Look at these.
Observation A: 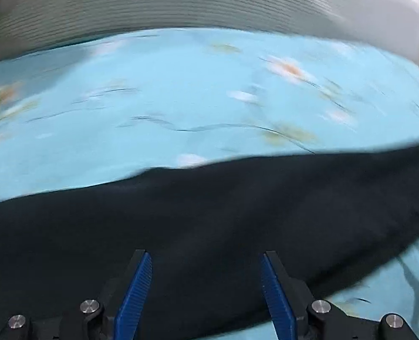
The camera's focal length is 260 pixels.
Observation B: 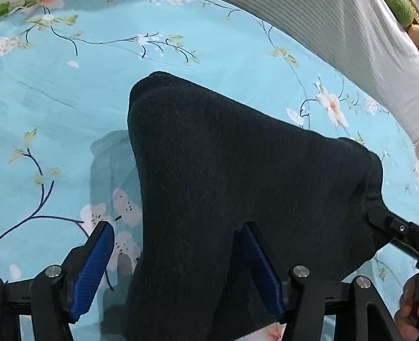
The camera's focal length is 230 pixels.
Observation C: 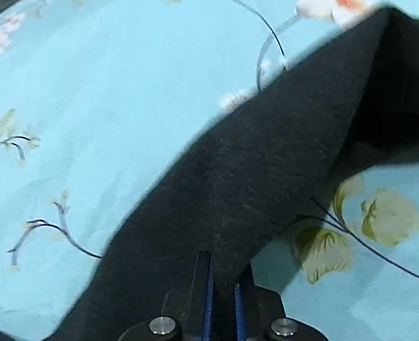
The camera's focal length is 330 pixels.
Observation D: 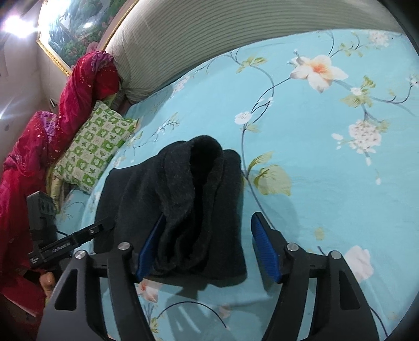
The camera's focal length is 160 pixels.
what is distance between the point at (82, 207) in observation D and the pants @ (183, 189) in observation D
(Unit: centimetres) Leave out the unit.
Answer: 56
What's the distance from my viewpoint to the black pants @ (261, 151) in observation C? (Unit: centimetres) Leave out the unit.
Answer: 14
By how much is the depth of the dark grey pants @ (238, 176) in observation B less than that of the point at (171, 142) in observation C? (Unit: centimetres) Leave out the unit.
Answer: 9
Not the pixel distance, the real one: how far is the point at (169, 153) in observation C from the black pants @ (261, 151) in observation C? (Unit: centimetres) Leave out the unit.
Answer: 9
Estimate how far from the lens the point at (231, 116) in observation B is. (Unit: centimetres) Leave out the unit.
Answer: 13
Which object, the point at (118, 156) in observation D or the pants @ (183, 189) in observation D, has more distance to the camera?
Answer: point at (118, 156) in observation D
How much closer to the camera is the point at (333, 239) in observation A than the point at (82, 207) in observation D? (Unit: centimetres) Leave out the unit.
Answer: 22
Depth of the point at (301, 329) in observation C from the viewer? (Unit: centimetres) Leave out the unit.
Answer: 8
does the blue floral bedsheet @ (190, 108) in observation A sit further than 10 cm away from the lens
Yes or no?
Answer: yes
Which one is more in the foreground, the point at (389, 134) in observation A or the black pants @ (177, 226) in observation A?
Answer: black pants @ (177, 226) in observation A
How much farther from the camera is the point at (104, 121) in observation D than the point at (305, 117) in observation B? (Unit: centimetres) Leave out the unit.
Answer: 18
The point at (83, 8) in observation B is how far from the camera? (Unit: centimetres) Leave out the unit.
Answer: 25
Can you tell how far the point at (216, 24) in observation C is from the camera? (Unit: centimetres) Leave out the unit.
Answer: 27
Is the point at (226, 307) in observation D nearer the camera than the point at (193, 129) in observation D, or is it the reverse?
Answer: point at (226, 307) in observation D
